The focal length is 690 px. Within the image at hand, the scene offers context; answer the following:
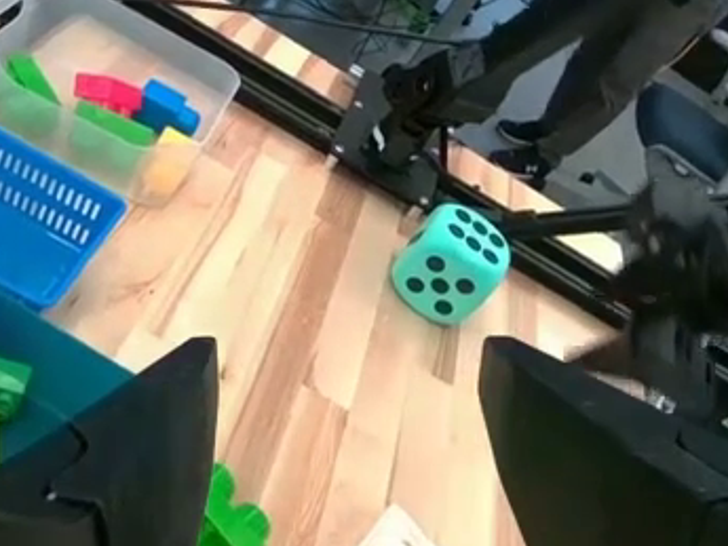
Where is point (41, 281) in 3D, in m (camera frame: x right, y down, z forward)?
(-0.225, 0.006, 0.456)

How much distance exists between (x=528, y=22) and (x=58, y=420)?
19.40 inches

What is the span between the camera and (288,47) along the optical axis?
83.5 cm

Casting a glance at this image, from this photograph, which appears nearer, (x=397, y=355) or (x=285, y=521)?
(x=285, y=521)

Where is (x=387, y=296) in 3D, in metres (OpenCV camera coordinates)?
(0.020, 0.021, 0.645)

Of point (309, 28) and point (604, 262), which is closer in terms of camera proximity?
point (604, 262)

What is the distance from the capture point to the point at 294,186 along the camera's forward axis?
2.207 feet

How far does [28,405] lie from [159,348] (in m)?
0.10

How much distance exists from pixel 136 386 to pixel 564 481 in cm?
5.2

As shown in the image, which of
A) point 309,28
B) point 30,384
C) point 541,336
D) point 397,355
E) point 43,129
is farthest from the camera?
point 309,28

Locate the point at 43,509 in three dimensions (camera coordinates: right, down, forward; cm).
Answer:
(-2.6, 1.9, 5.4)

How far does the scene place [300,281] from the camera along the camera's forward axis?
59.7 centimetres

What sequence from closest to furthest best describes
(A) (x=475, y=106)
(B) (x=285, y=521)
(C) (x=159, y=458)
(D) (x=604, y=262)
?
(C) (x=159, y=458) < (B) (x=285, y=521) < (A) (x=475, y=106) < (D) (x=604, y=262)

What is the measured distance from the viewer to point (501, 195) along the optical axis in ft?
2.86

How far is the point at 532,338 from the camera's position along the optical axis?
72.1 centimetres

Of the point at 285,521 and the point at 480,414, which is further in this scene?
the point at 480,414

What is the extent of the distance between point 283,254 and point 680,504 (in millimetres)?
553

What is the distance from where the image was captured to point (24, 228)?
47.5cm

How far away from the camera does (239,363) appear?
50.8cm

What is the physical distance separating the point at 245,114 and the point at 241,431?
36.2cm

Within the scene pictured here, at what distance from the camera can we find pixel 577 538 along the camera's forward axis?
0.269ft

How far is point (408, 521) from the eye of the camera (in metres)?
0.48

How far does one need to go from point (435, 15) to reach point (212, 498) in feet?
8.89
